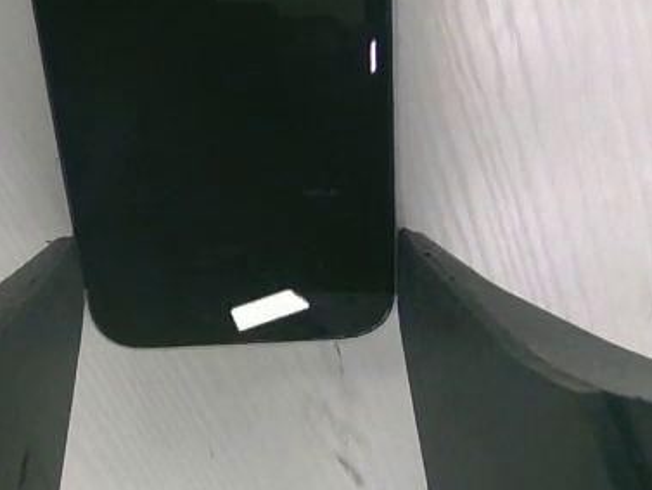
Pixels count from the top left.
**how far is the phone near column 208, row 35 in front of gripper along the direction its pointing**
About 21 millimetres.

